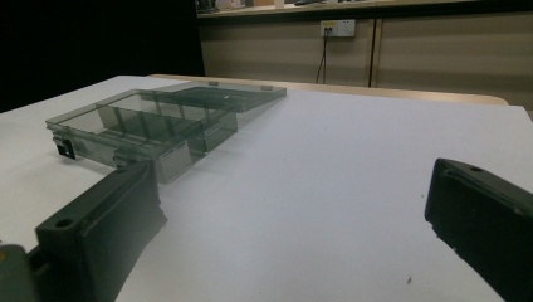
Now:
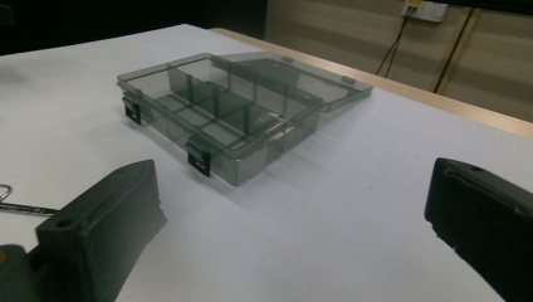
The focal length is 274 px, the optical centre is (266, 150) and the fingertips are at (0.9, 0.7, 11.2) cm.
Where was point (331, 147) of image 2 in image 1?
[252, 139]
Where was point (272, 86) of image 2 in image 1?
[194, 102]
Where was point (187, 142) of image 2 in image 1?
[114, 156]
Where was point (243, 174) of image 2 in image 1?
[169, 171]
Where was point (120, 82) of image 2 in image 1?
[49, 125]
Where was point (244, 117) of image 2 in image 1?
[169, 129]
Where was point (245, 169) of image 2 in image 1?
[170, 166]
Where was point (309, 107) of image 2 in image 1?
[225, 109]
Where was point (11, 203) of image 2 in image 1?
out of view
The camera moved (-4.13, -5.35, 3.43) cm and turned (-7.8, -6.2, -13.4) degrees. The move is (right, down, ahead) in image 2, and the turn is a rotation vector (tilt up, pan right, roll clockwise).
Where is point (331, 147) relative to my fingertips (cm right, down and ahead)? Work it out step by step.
Same point in image 1: (252, 139)
Lens distortion: small
Corrected for the turn = (252, 139) rotated by (7.8, 6.2, 13.4) degrees = (289, 102)
Disparity in y = 102 - 147 = -45 px
Pixels from centre = 102 - 150 = -48 px
Depth = (focal length * move down - pixels from centre * move ahead) / disparity = (274 * (-5.35) - (-48) * 3.43) / (-45) = (-1465.9 - (-164.64)) / (-45) = -1301.26 / (-45) = 28.9 cm
Right of the camera = (x - centre x) * depth / focal length = (331 - 266) * 28.9 / 274 = 6.9 cm
Down from the camera = (y - centre y) * depth / focal length = (147 - 150) * 28.9 / 274 = -0.3 cm
Offset = (right, down, depth) - fingertips = (6.9, -0.3, 28.9) - (0.9, 0.7, 11.2) = (6.0, -1.0, 17.7) cm
Would closing now pinch that exact spot? no
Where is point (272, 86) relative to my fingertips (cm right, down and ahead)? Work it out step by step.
Same point in image 1: (194, 102)
Lens distortion: small
Corrected for the turn = (194, 102) rotated by (7.8, 6.2, 13.4) degrees = (240, 52)
Disparity in y = 52 - 86 = -34 px
Pixels from centre = 52 - 150 = -98 px
Depth = (focal length * move down - pixels from centre * move ahead) / disparity = (274 * (-5.35) - (-98) * 3.43) / (-34) = (-1465.9 - (-336.14)) / (-34) = -1129.76 / (-34) = 33.2 cm
Right of the camera = (x - centre x) * depth / focal length = (272 - 266) * 33.2 / 274 = 0.7 cm
Down from the camera = (y - centre y) * depth / focal length = (86 - 150) * 33.2 / 274 = -7.8 cm
Offset = (right, down, depth) - fingertips = (0.7, -7.8, 33.2) - (0.9, 0.7, 11.2) = (-0.2, -8.5, 22.0) cm
Would closing now pinch that exact spot? no
